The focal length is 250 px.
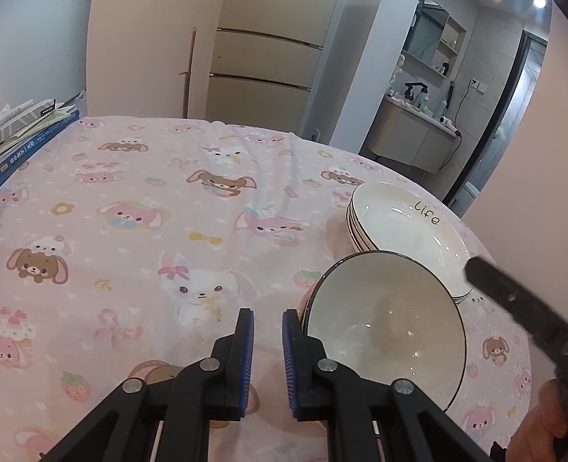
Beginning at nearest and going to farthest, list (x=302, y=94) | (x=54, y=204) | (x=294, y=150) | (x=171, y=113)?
(x=54, y=204) → (x=294, y=150) → (x=302, y=94) → (x=171, y=113)

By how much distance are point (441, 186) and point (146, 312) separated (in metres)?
2.344

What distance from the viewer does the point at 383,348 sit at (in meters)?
0.157

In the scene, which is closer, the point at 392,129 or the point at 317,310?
the point at 317,310

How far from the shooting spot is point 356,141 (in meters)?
1.526

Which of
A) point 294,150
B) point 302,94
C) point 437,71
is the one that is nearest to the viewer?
point 294,150

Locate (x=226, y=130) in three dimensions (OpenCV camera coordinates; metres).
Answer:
(-0.112, -0.205, 0.475)

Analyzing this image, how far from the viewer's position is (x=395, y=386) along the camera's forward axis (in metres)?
0.062

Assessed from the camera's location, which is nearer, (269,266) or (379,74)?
(269,266)

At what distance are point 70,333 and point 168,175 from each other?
0.799ft

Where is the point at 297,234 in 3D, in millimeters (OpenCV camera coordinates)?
(15, 4, 297)

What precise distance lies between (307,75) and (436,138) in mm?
1128

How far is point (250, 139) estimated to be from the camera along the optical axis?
18.52 inches

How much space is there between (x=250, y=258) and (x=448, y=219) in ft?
1.566

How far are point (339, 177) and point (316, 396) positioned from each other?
0.421 m

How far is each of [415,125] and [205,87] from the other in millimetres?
1347

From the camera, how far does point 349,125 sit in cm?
143.1

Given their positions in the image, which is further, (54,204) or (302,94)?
(302,94)

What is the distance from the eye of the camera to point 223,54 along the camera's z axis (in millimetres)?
956

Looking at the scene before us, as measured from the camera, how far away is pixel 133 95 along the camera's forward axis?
126.7 centimetres

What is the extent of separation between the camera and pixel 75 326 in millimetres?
143

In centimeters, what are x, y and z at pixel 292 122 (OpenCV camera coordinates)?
(5.2, -58.9, 129.0)

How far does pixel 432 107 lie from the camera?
1.781m
